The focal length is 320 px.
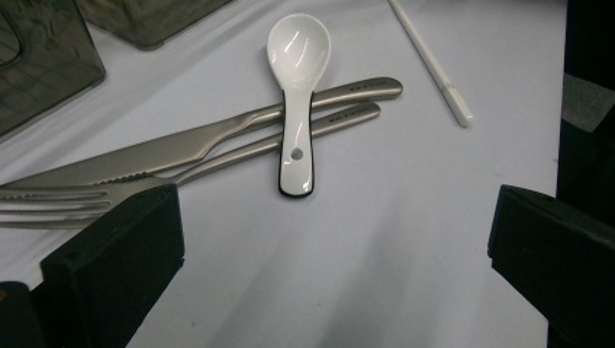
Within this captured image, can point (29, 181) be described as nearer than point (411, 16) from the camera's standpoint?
Yes

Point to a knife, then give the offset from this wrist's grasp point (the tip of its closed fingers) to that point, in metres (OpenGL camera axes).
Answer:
[218, 137], offset (-0.058, 0.028, -0.057)

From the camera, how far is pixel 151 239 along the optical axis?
7.2cm

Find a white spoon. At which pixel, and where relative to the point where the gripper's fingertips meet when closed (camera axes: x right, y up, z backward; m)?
(296,87), offset (-0.016, 0.059, -0.075)

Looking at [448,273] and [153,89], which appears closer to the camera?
[448,273]

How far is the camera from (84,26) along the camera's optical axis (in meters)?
0.169

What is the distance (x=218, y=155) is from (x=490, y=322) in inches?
5.78

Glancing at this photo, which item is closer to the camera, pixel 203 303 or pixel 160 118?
pixel 203 303

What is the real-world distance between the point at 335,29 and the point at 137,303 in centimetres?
24.3

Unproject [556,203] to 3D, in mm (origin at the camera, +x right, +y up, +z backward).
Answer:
(57, -7, -72)

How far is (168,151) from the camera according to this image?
0.162 m

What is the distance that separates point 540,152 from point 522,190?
15.1 centimetres

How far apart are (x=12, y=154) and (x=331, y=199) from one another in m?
0.160

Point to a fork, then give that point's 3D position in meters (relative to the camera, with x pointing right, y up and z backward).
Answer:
(65, 199), at (-0.109, -0.011, -0.141)

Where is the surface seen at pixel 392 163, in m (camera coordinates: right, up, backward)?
(0.048, 0.006, -0.177)

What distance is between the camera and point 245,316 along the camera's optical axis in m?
0.124

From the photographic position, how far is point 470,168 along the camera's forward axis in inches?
7.14

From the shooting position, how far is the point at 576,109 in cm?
105.0

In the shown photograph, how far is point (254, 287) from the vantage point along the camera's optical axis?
0.428ft

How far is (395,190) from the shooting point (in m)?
0.167
